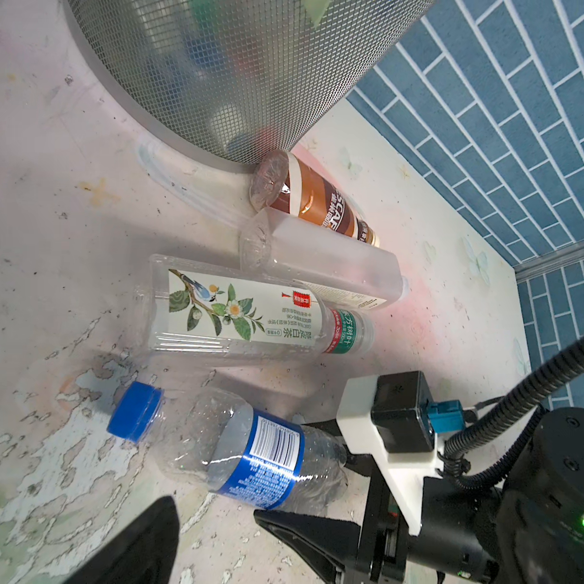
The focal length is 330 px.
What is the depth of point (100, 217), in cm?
23.7
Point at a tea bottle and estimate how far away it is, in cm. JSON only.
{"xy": [236, 313], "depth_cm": 21.9}
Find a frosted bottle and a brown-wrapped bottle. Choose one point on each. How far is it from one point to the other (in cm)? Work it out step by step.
Frosted bottle: pixel (326, 258), depth ≈ 30.3 cm
Brown-wrapped bottle: pixel (311, 203), depth ≈ 30.5 cm
Offset across the image ≈ 5.1 cm
Depth offset = 30.5 − 30.3 = 0.2 cm
Distance = √(offset across the image² + depth offset²) = √(5.1² + 0.2²) = 5.1 cm
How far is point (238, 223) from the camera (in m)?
0.314
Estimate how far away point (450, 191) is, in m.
0.693
